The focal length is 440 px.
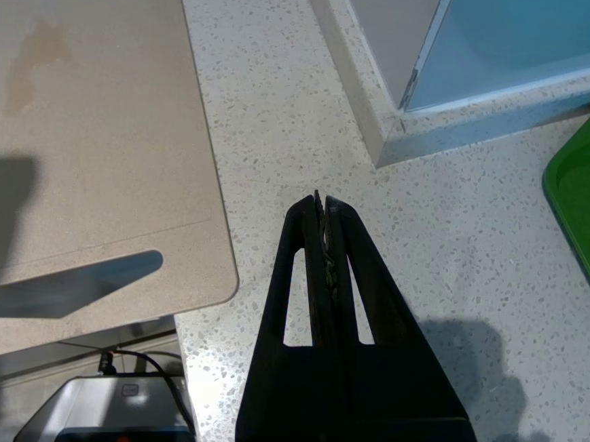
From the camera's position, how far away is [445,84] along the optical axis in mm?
279

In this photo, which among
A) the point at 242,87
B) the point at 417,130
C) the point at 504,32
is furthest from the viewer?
the point at 242,87

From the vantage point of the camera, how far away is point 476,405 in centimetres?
27.9

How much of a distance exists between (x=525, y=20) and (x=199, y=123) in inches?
9.21

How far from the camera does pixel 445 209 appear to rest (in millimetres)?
324

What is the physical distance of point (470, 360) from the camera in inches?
11.34

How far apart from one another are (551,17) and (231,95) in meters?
0.228

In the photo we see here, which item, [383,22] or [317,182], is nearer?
[383,22]

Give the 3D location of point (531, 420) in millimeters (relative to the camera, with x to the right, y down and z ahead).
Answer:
(151, 128, 277)

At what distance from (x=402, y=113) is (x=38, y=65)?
1.024ft

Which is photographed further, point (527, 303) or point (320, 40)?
point (320, 40)

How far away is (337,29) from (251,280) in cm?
19.9

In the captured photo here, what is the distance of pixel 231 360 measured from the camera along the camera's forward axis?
28.9cm

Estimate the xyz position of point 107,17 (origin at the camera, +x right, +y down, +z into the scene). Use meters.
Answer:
(-0.171, -0.185, 0.384)

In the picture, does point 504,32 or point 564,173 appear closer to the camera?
point 504,32

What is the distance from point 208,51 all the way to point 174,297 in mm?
216

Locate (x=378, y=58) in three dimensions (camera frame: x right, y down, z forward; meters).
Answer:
(0.057, -0.113, 0.303)

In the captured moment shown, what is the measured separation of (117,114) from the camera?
352 mm

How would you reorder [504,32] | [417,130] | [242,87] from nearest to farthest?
[504,32], [417,130], [242,87]

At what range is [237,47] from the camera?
375 millimetres

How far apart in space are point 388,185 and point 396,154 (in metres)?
0.024

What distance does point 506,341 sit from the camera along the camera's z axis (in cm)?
29.3

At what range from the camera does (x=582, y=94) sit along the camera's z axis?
0.315 meters
